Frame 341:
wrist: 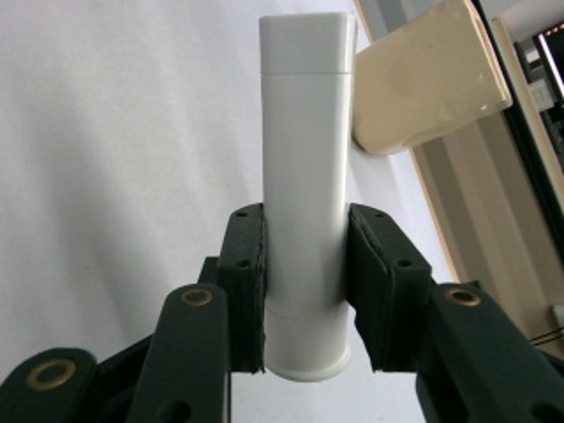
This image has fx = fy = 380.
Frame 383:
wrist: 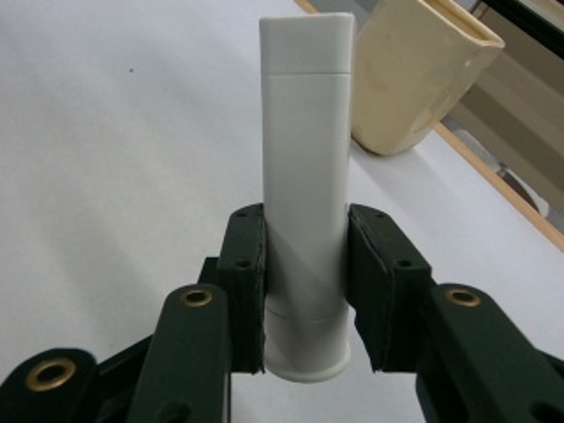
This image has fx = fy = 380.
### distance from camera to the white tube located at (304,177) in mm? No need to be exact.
84

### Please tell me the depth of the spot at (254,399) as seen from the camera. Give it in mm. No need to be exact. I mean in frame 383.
151

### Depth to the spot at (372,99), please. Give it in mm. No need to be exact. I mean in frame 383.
294

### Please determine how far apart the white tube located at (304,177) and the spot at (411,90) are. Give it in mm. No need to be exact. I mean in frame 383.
222

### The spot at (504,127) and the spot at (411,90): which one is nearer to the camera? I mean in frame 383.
spot at (411,90)

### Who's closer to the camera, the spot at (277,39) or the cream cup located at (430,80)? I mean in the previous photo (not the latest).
spot at (277,39)

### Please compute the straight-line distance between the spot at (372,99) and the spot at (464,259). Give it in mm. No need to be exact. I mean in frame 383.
137

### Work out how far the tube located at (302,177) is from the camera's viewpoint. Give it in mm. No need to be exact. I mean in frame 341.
83

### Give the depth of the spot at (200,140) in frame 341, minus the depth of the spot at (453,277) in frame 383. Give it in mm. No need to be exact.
-82

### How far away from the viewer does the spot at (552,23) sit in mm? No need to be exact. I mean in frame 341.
1523

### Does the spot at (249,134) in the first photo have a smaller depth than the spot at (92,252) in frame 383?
nope

